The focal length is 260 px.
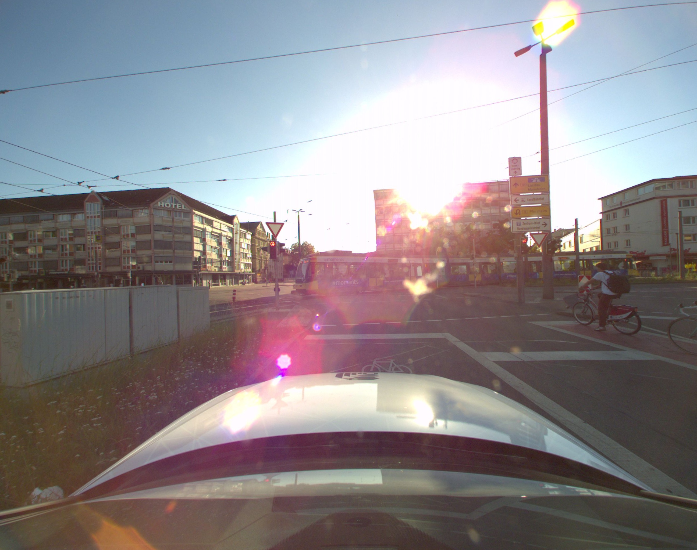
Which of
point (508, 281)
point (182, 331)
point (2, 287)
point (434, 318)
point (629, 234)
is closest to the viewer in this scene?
point (182, 331)

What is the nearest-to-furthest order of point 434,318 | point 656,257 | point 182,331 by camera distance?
point 182,331
point 434,318
point 656,257

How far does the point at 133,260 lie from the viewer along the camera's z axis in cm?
5019

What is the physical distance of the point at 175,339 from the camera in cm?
439

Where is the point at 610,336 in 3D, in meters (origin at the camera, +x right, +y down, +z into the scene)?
(5.95, 1.45, 6.04)

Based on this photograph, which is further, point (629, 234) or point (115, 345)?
point (629, 234)

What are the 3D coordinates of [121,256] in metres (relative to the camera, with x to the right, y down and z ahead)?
(-44.27, -3.19, 49.83)

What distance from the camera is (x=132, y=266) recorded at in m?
50.1

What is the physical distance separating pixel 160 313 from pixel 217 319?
4.69 feet

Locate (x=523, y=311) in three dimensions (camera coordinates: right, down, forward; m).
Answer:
(6.50, 1.44, 9.97)

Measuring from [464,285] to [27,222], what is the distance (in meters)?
81.9

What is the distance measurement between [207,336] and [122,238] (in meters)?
61.9

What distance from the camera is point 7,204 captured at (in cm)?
5826

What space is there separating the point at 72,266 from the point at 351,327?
71146mm

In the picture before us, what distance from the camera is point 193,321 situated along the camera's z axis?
5.37 meters

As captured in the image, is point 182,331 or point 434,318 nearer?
point 182,331

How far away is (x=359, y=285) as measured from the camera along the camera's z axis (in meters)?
20.6

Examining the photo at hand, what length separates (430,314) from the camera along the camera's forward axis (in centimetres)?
1002

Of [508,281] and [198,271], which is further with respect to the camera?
[198,271]

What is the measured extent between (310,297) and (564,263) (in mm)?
28211

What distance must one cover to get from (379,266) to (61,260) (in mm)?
66445

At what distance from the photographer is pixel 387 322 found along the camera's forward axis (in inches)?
322

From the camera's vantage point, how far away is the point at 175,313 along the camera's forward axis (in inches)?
194
